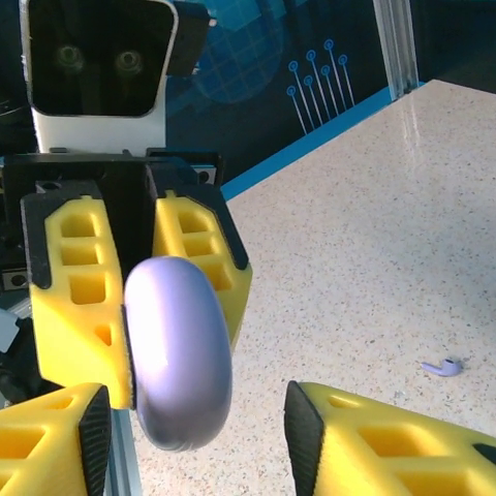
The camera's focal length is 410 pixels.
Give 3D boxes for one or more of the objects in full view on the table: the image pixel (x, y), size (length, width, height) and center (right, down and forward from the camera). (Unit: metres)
- purple earbud: [450, 367], [0.030, 0.012, 0.016], [0.181, 0.113, 0.406] m

